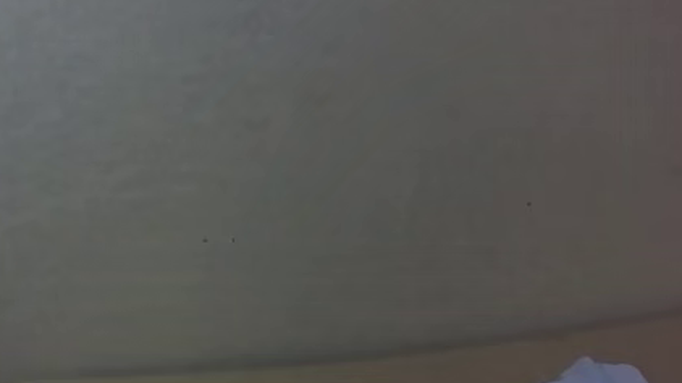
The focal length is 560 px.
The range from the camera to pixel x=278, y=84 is 55.9 cm.
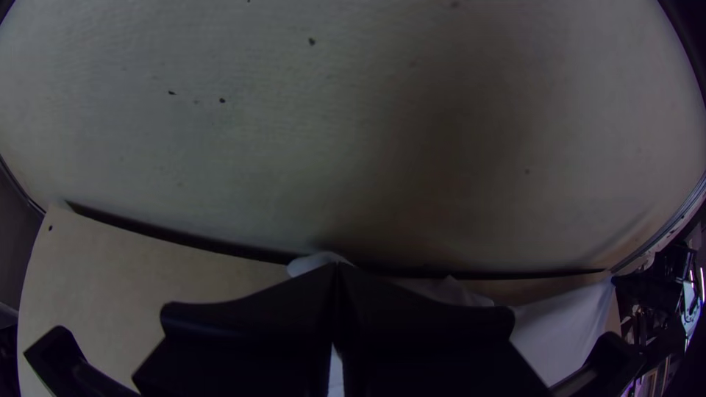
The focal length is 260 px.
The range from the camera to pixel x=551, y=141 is 11.9 cm.
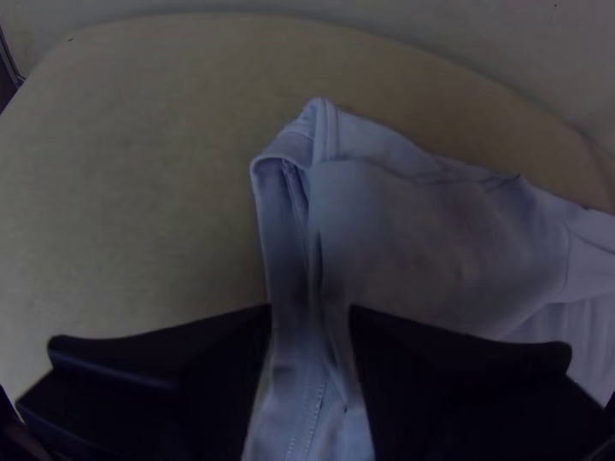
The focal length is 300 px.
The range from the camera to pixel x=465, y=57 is 28.8 cm.
